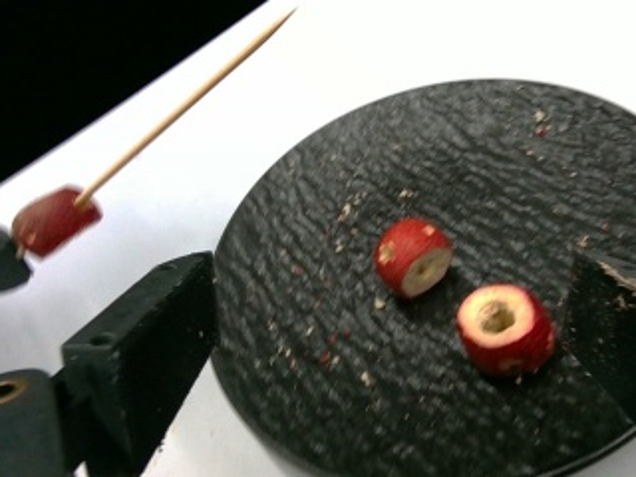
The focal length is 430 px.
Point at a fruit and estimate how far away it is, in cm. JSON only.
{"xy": [412, 253], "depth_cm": 16.0}
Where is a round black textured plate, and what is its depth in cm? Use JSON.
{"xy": [527, 163], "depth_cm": 20.1}
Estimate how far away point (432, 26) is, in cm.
33.8
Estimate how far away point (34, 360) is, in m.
0.249
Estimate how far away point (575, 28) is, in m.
0.276
